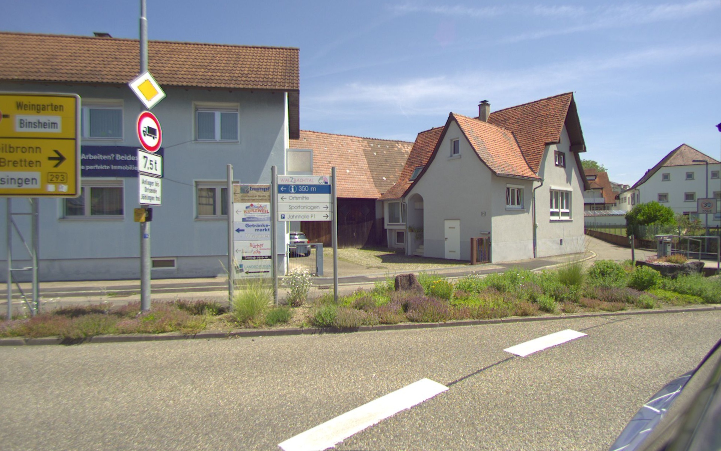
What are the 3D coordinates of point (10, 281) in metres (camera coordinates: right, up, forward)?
(-11.22, -1.89, 12.12)

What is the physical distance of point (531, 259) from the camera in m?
18.8

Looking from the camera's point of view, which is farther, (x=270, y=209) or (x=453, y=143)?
(x=453, y=143)

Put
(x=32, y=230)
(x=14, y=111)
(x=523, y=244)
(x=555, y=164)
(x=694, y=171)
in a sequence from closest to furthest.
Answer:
(x=14, y=111) < (x=32, y=230) < (x=523, y=244) < (x=555, y=164) < (x=694, y=171)

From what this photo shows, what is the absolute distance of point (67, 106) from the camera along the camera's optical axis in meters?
5.59

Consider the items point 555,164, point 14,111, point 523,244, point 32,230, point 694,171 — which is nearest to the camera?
point 14,111

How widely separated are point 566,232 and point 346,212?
1426cm

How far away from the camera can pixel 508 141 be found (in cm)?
2102

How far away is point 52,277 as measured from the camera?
1229cm

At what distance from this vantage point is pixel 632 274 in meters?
7.94

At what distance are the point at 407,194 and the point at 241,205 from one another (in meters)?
17.0

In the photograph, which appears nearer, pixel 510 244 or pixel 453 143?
pixel 510 244

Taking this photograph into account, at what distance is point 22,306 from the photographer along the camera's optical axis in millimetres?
8690

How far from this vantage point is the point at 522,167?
18236 mm

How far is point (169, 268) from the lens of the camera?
12.8 m

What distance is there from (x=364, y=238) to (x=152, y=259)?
17.3m

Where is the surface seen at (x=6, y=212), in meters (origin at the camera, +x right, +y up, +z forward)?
(-11.31, 0.26, 12.07)

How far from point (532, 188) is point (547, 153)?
279cm

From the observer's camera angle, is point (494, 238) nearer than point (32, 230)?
No

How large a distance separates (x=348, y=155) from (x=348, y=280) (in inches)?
748

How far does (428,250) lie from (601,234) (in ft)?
112

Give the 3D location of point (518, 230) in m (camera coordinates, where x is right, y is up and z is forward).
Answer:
(8.18, -0.46, 18.73)

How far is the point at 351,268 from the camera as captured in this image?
16772 millimetres
